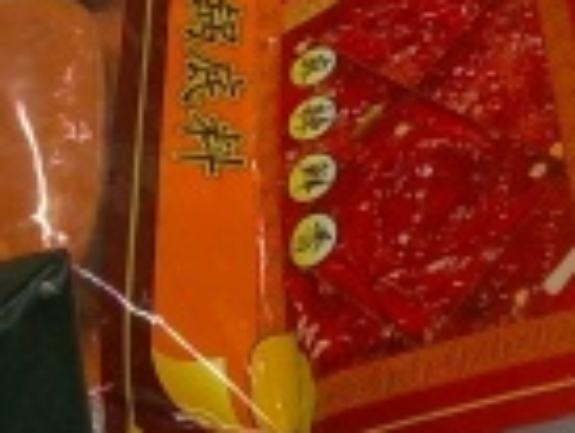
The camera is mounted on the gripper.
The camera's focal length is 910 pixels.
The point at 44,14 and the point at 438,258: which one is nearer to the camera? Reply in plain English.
the point at 438,258
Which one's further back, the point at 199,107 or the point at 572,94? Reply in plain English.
My answer is the point at 199,107.
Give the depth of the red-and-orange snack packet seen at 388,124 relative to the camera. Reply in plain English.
I'd estimate 141 millimeters.
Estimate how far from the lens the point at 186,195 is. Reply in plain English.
It's about 146 millimeters away.
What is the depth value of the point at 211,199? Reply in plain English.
About 146 millimeters from the camera.
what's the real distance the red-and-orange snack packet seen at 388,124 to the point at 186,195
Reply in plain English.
I get 33 millimeters.
